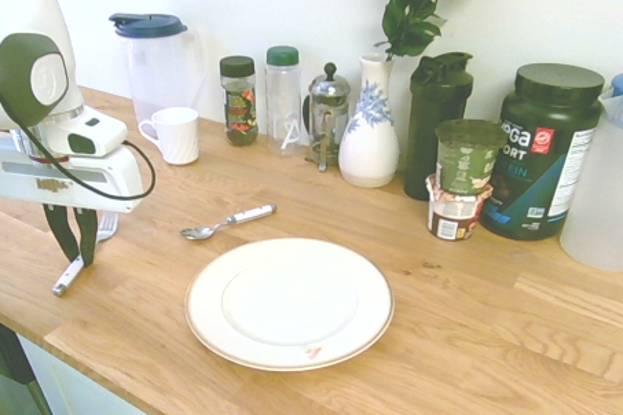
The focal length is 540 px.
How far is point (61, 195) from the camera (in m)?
0.681
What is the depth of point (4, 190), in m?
0.695
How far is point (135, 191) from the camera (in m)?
0.671
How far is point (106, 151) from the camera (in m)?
0.621
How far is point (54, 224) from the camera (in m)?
0.719
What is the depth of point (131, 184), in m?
0.661
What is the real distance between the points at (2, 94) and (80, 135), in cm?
11.9
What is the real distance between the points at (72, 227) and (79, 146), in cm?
15.5
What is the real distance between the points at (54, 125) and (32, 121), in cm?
7.8
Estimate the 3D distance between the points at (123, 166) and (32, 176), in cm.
12.5
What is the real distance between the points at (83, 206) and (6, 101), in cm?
20.5
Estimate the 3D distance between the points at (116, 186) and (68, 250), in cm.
14.7
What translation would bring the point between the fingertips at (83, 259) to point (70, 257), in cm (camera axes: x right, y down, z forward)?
-1.2, -0.1, -1.2
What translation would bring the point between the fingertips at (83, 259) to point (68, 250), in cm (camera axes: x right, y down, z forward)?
-1.4, -1.0, -1.8
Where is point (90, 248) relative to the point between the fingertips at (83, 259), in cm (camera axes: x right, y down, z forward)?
2.0, -1.3, -2.7
